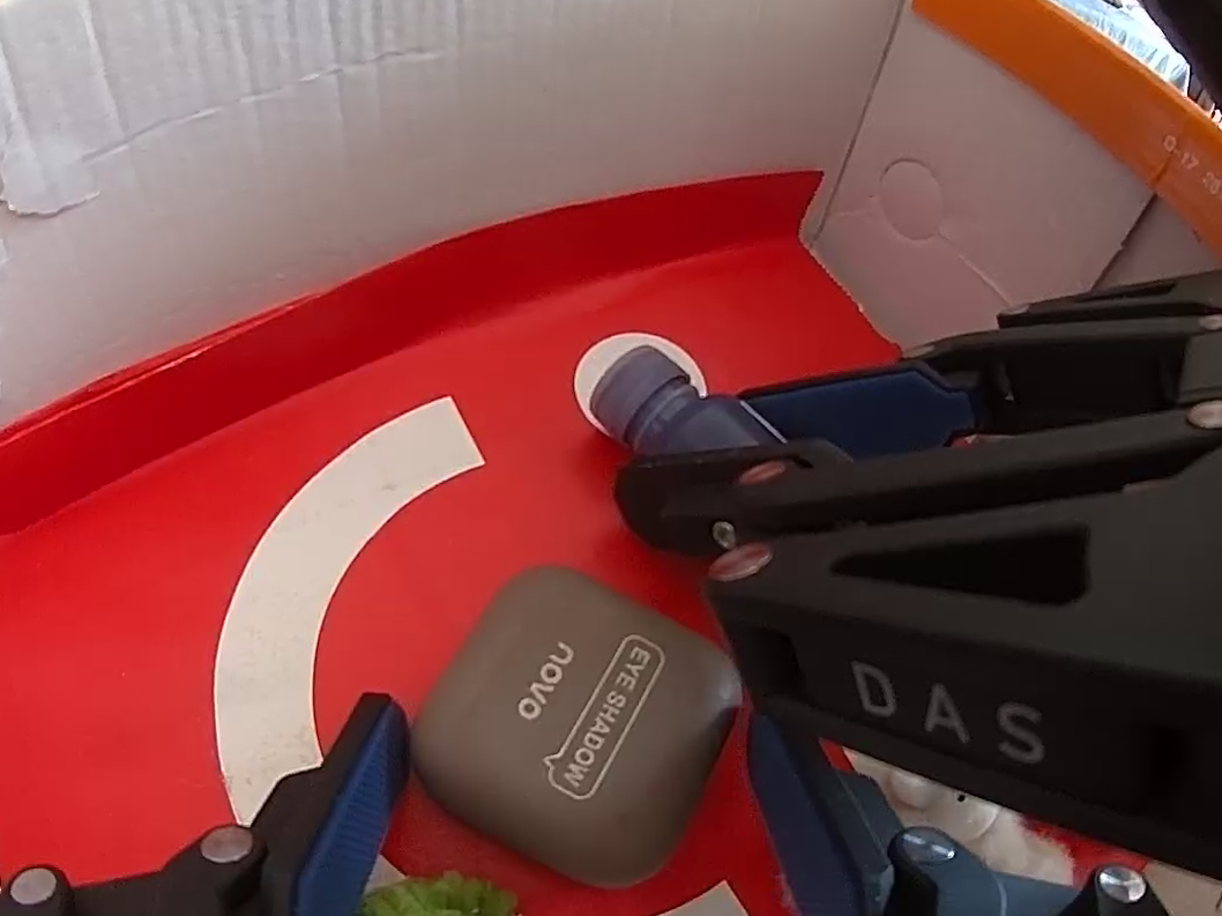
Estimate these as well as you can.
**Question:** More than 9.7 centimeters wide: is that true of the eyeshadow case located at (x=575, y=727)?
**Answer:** No

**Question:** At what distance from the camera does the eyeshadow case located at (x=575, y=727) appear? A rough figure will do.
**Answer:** 11 centimeters

